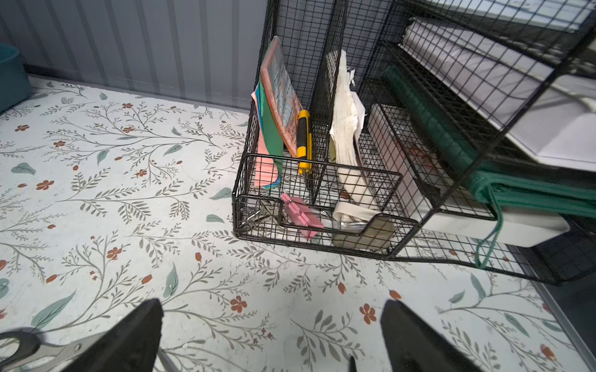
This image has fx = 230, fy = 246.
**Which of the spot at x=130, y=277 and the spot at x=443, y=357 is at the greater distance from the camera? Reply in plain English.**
Of the spot at x=130, y=277 and the spot at x=443, y=357, the one with the larger depth is the spot at x=130, y=277.

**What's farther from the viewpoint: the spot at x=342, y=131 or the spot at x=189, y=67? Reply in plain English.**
Depth comparison of the spot at x=342, y=131 and the spot at x=189, y=67: the farther is the spot at x=189, y=67.

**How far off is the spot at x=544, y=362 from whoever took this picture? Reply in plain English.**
Along the camera's viewing axis, the spot at x=544, y=362 is 0.257 m out.

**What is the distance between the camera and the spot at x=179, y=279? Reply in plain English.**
The depth of the spot at x=179, y=279 is 0.226 m.

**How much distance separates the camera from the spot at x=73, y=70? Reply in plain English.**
The depth of the spot at x=73, y=70 is 0.430 m.

